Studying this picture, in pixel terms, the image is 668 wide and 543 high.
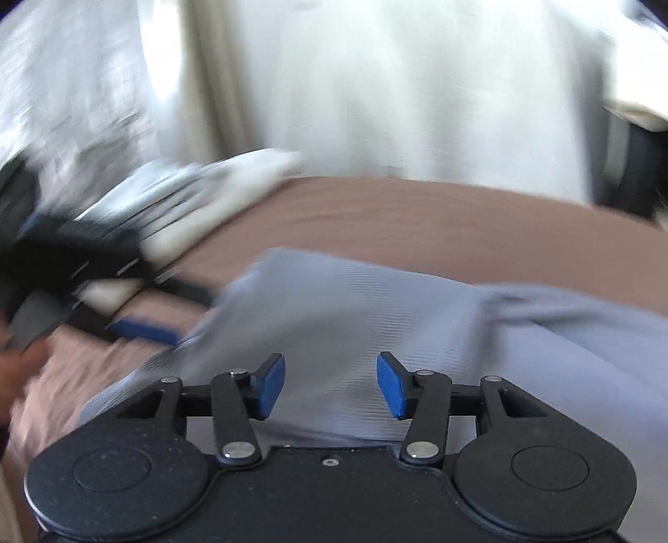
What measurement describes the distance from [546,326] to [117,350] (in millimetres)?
422

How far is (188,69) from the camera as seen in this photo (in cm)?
81.3

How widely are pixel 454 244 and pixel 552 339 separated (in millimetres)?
170

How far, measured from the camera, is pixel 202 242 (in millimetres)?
440

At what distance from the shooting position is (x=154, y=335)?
207 mm

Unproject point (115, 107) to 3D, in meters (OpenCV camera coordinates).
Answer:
(-0.713, -0.603, 0.726)

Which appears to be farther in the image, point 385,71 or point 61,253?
point 385,71

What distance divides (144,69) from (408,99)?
0.933 meters

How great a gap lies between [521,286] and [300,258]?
21.2cm

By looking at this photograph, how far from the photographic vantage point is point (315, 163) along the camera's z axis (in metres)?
0.811

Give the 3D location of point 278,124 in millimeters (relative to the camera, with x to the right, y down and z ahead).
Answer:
(-145, -464, 792)

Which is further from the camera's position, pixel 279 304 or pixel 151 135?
pixel 151 135

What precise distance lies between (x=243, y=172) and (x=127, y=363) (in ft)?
1.264

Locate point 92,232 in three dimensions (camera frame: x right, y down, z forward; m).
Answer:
(-0.119, -0.028, 0.122)

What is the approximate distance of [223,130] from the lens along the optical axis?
108.7 cm

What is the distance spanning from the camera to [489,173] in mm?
637

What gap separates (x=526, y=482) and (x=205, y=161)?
1.185m

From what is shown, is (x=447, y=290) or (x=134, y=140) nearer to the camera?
(x=447, y=290)

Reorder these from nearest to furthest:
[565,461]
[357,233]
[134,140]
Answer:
[565,461] < [357,233] < [134,140]

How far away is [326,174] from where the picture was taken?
2.661 feet

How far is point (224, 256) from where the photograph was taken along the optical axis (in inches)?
15.48

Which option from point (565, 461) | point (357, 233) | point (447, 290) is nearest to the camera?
point (565, 461)

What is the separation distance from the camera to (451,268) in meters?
0.309
